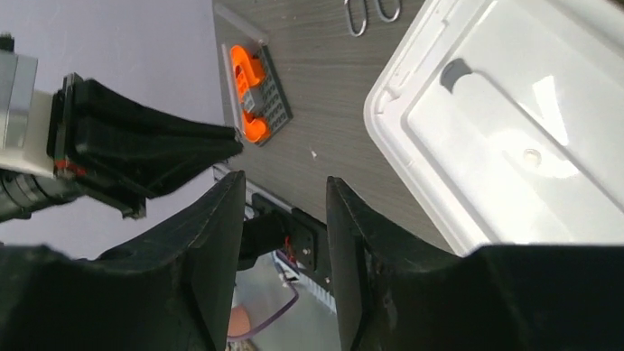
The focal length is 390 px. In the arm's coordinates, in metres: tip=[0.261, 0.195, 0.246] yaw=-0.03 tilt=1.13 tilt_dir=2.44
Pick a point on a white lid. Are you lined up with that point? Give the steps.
White lid: pixel (521, 132)
Where the gripper would land if it went straight down: (573, 113)
Offset right in the image ≈ -0.031 m
Offset up in the image ≈ -0.021 m
Image right, in the arm's axes = (cos(yaw), sin(yaw)) = (cos(-0.03), sin(-0.03)) = (1.000, -0.030)
Image up, in the arm's axes = (-sin(yaw), cos(yaw)) = (0.030, 1.000)
Move = offset right × image right + offset up × image up = -0.031 × (1.000, -0.030) + (-0.021) × (0.030, 1.000) = (-0.032, -0.020) m
Target = tip + move = (0.261, 0.195) + (-0.032, -0.020) = (0.229, 0.175) m
Distance to move = √((-0.032)² + (-0.020)²) = 0.038 m
Lined up (within 0.02 m)? 0.038 ≥ 0.02, so no
